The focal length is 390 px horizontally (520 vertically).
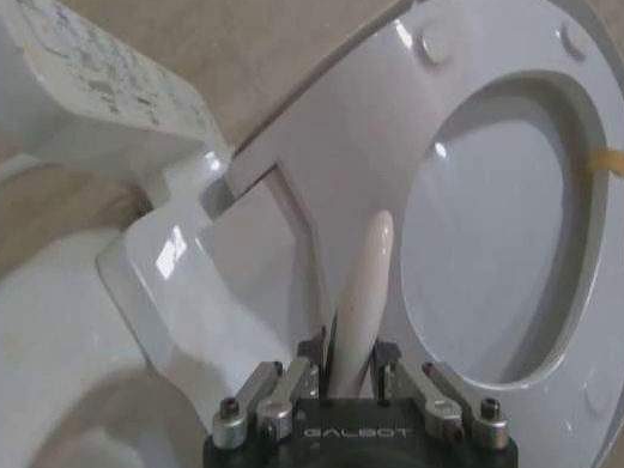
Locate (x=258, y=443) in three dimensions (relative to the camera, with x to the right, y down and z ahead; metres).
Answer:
(-0.017, 0.049, 0.123)

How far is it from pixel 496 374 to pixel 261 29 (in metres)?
0.55

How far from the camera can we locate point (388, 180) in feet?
1.11

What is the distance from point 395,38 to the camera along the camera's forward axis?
0.34m

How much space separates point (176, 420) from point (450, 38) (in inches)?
13.80

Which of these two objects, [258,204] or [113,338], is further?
[258,204]

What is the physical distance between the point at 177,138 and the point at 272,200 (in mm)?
88

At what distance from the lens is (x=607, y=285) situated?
39.9 centimetres

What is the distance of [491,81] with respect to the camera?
1.244 feet

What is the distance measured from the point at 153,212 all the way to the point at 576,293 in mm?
423

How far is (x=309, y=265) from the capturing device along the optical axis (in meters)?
0.36

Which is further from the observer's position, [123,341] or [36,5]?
[123,341]

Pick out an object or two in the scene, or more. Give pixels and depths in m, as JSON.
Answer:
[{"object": "lid", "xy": [485, 239], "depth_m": 0.432}, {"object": "handle", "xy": [364, 289], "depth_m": 0.185}]

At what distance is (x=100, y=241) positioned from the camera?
0.29 meters

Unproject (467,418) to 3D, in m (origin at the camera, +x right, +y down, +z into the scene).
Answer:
(0.052, 0.046, 0.127)

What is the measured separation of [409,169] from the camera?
1.114 ft

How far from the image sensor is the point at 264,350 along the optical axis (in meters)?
0.35

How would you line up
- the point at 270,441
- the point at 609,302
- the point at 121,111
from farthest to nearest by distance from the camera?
the point at 609,302 → the point at 121,111 → the point at 270,441
